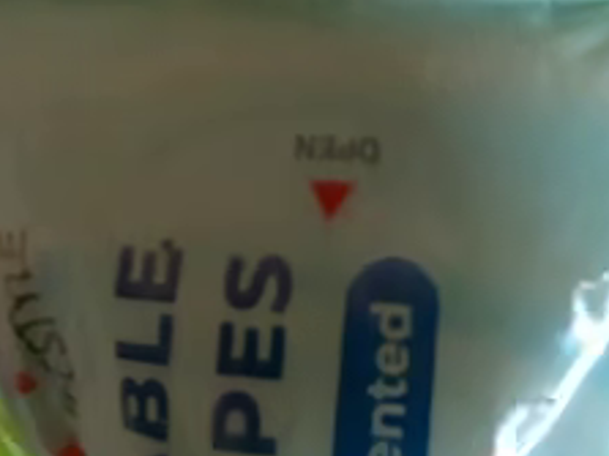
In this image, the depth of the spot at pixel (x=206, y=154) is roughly 10.1 cm.
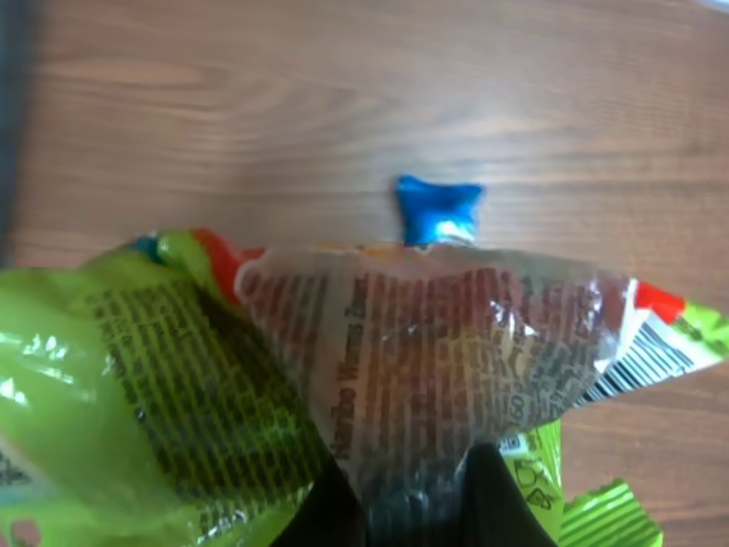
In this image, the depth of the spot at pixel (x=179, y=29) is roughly 34.5 cm.
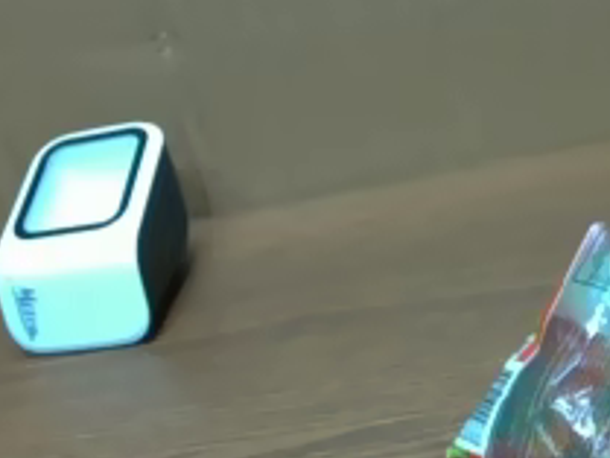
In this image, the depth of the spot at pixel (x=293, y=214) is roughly 62.8 cm.
